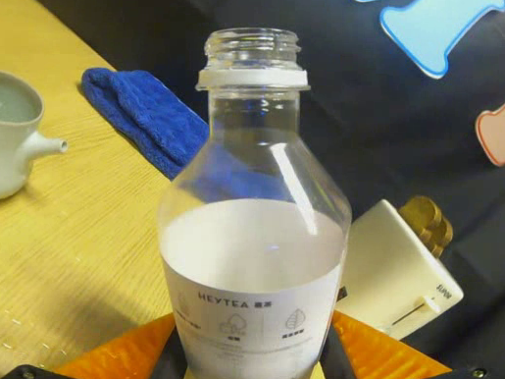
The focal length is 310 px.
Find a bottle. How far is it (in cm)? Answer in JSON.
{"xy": [254, 217], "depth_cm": 7.6}
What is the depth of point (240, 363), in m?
0.08
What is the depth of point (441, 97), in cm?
42.9
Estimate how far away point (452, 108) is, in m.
0.43
